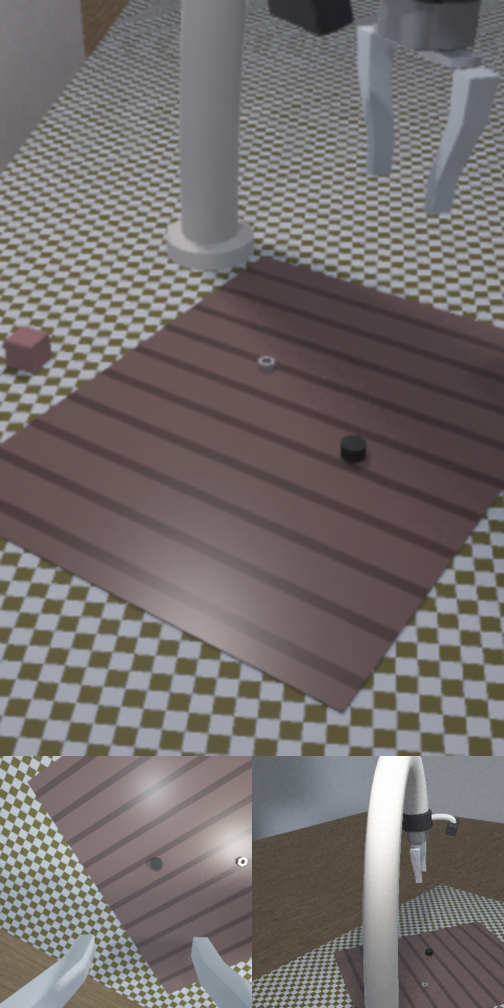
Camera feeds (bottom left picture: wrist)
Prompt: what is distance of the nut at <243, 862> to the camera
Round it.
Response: 31 centimeters

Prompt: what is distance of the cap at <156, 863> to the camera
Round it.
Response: 32 centimeters

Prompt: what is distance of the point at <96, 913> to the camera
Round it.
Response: 37 centimeters

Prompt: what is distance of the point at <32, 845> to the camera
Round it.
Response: 35 centimeters

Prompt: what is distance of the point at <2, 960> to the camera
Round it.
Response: 149 centimeters

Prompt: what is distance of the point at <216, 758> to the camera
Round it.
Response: 28 centimeters

